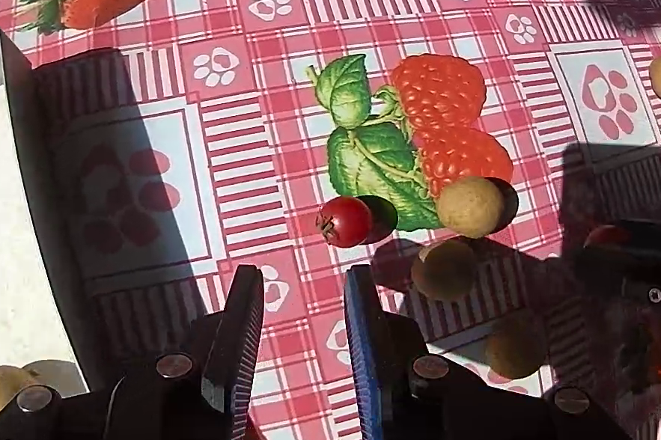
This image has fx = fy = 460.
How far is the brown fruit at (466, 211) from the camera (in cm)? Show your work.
Physical span ≈ 2.4 cm
Edges: (457, 233), (483, 177)
Span in pixels = √((483 − 457)² + (233 − 177)²) = 62 px
Distance = focal length × physical span ÷ span in pixels = 460 × 2.4 ÷ 62 = 17.8 cm
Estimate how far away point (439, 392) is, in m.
0.070
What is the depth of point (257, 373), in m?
0.163
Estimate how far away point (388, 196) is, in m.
0.186
